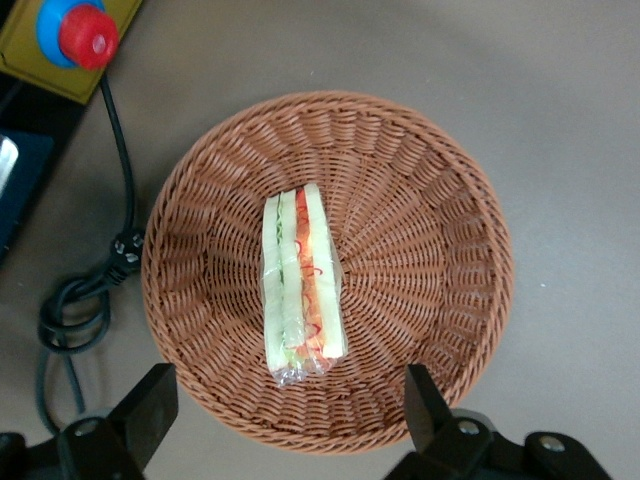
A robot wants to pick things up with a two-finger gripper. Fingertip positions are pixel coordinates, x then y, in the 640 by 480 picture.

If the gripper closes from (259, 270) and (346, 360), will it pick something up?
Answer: No

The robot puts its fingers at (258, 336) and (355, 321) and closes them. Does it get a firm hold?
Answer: Yes

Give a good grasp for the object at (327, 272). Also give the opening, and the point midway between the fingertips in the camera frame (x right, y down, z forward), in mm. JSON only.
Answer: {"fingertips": [[246, 310], [356, 286]], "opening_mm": 76, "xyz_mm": [-15, 36, 261]}

